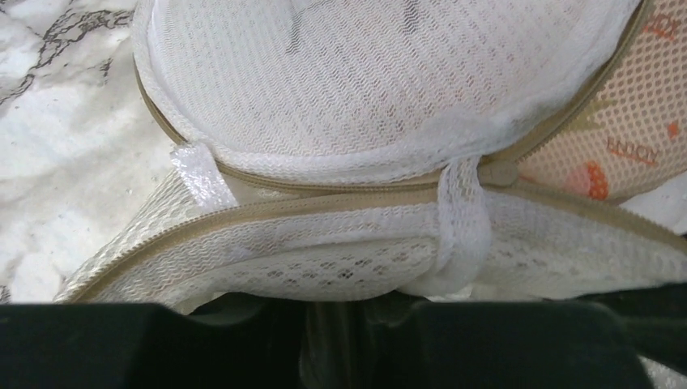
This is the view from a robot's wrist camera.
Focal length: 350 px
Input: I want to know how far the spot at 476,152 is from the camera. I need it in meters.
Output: 0.096
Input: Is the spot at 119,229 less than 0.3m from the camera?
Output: yes
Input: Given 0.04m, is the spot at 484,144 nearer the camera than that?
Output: no
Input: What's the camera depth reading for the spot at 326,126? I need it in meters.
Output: 0.100
